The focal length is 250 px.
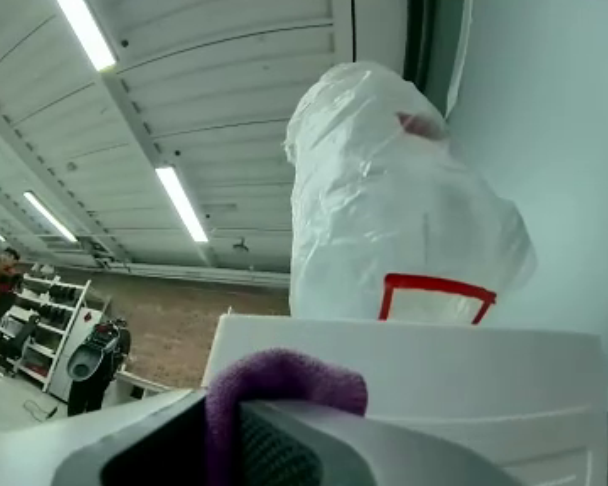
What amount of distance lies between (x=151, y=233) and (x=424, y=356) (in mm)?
3967

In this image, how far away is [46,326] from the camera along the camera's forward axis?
8.346 ft

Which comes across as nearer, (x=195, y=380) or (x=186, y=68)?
(x=186, y=68)

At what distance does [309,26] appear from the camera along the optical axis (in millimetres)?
1474

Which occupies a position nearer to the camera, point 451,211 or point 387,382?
point 387,382

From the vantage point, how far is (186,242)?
11.394 feet

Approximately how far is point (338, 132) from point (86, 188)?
3673 mm

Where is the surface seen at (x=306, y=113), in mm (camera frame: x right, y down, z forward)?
(12, -217, 421)

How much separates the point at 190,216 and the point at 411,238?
2691mm

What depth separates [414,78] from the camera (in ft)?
4.909

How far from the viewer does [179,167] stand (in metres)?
2.421

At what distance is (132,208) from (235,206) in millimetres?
1469

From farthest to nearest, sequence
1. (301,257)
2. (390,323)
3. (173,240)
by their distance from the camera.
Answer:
(173,240), (301,257), (390,323)

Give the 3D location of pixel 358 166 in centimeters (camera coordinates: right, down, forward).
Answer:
(6.0, -8.1, 27.7)

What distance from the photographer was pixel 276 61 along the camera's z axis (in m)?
1.664

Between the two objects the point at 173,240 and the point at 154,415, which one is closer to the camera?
the point at 154,415

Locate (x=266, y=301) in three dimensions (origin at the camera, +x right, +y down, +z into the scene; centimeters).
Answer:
(-51.8, 82.9, 356.4)

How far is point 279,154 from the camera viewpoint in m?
2.352

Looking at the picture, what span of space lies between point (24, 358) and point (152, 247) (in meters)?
2.923

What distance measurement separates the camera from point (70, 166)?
2.239 m

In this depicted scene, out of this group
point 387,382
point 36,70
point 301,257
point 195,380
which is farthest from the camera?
point 195,380

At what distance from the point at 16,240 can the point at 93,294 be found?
281.4 cm

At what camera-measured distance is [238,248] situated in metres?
3.084
